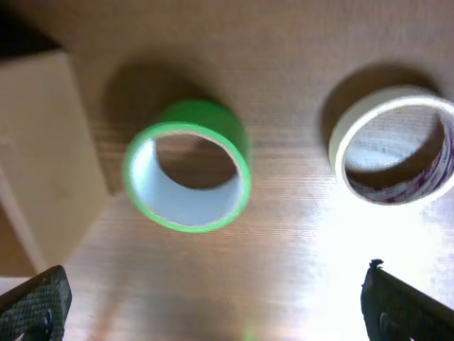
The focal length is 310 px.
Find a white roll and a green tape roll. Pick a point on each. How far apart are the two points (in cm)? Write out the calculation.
White roll: at (426, 188), depth ≈ 23.2 cm
Green tape roll: at (188, 209), depth ≈ 24.9 cm
Gap in the image plane ≈ 18.3 cm
Depth gap = 24.9 - 23.2 = 1.7 cm
Distance = sqrt(gap in the image plane^2 + depth gap^2) = sqrt(18.3^2 + 1.7^2) = 18.4 cm
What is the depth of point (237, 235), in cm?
29.9
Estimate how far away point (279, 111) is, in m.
0.234
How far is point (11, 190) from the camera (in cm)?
17.2
